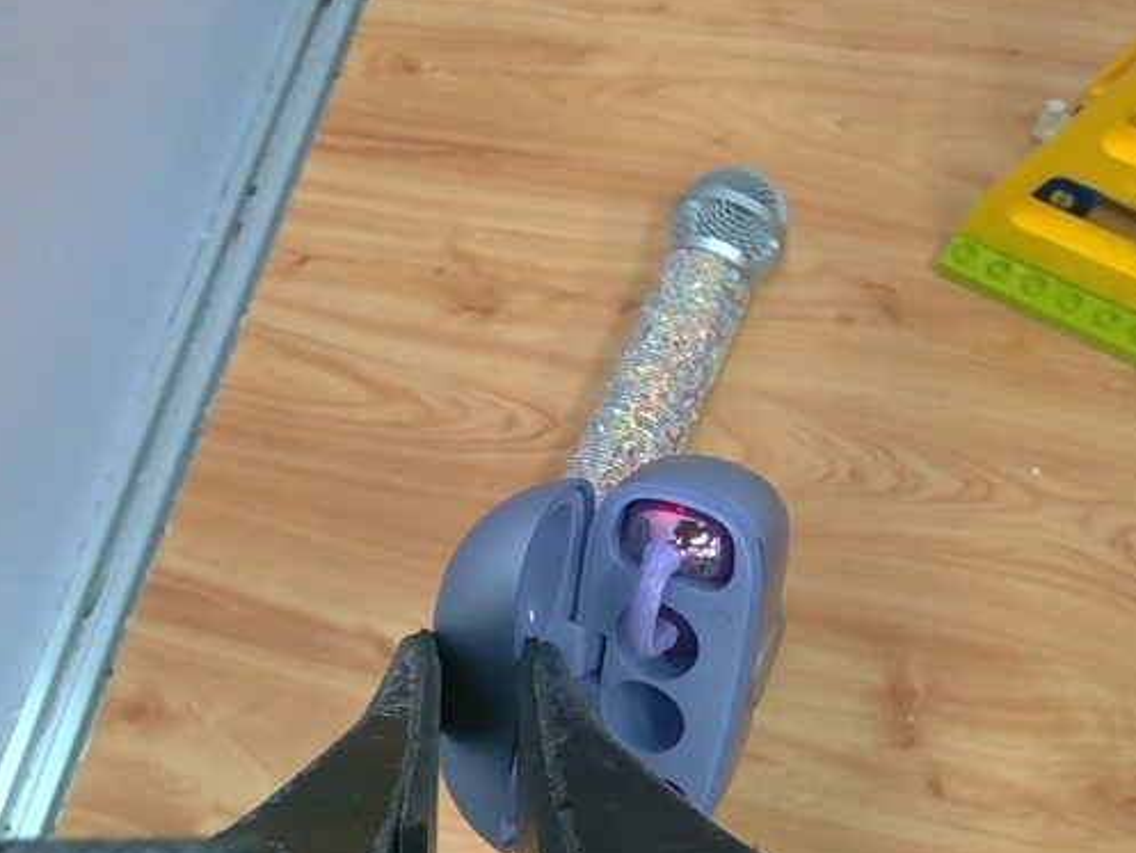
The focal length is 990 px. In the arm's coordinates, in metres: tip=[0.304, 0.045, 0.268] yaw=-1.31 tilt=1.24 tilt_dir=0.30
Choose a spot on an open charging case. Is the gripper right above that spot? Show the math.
Open charging case: pixel (682, 652)
Going straight down, the gripper lands at: (566, 813)
Gap right in the picture ≈ 0.030 m
Gap up in the picture ≈ 0.001 m
Picture right, in the arm's axes = (cos(yaw), sin(yaw)) = (cos(-1.31), sin(-1.31)) = (0.258, -0.966)
Picture up, in the arm's axes = (-sin(yaw), cos(yaw)) = (0.966, 0.258)
Move = gap right × picture right + gap up × picture up = 0.030 × (0.258, -0.966) + 0.001 × (0.966, 0.258) = (0.009, -0.029) m
Target = tip + move = (0.304, 0.045) + (0.009, -0.029) = (0.313, 0.016) m
Distance to move = √(0.009² + (-0.029)²) = 0.030 m
Lined up (within 0.02 m)? 0.030 ≥ 0.02, so no
